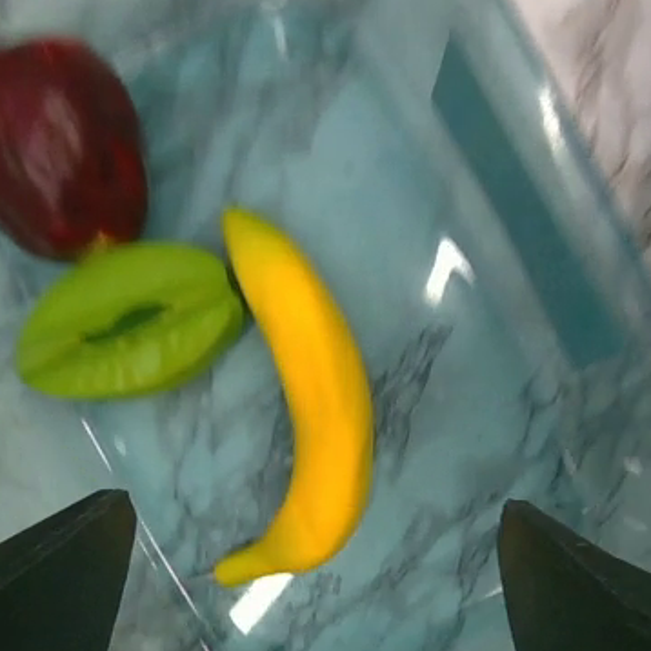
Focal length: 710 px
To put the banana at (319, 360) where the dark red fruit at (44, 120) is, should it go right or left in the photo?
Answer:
left
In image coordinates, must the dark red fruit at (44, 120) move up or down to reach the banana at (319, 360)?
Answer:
down
